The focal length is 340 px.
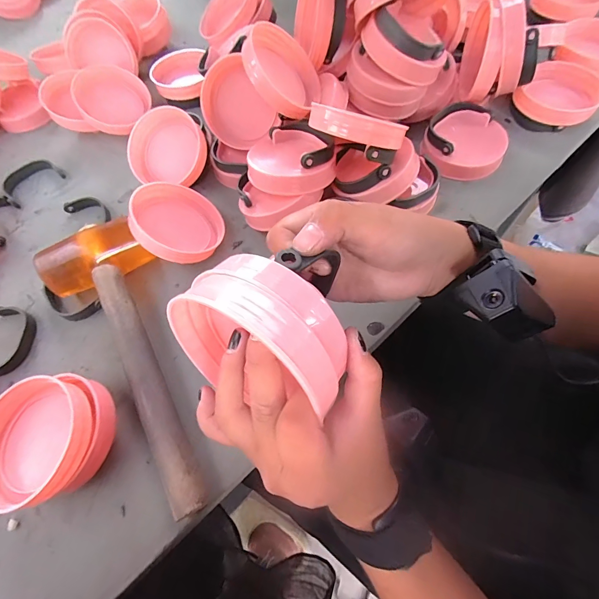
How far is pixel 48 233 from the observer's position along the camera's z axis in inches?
16.29

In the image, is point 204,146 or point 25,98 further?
point 25,98

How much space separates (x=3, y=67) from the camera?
1.586ft

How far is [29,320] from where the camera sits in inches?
14.20

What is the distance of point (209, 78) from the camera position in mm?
387

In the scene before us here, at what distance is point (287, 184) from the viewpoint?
346 millimetres

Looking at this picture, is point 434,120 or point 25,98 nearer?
point 434,120

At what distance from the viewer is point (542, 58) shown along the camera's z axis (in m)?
0.448

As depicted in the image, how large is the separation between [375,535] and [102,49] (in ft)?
2.202

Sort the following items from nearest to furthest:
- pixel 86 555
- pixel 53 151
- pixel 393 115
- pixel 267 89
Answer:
pixel 86 555 → pixel 267 89 → pixel 393 115 → pixel 53 151

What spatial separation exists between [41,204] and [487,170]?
0.561 meters

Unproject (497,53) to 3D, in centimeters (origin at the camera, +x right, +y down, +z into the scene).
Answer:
(22.6, -28.0, 38.3)

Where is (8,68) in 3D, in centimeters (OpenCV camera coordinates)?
(-42.1, -33.3, 48.6)

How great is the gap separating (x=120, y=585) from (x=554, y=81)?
28.54 inches

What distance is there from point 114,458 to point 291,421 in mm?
238

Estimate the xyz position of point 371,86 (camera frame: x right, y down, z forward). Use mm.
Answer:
(83, -244, 386)

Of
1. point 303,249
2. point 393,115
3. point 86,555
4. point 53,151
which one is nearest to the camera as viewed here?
point 303,249

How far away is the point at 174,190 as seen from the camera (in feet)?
1.262

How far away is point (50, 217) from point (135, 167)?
0.125m

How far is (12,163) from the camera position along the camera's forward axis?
1.546 feet

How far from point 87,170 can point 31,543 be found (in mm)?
426

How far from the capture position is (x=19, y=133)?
1.615 ft

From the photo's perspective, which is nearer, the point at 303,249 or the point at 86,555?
the point at 303,249
